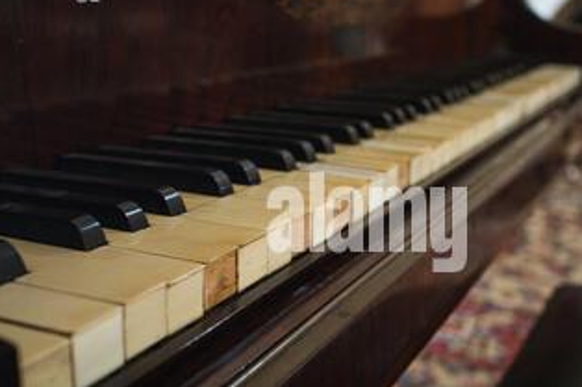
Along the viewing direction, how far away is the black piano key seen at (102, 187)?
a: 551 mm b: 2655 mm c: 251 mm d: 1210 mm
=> a
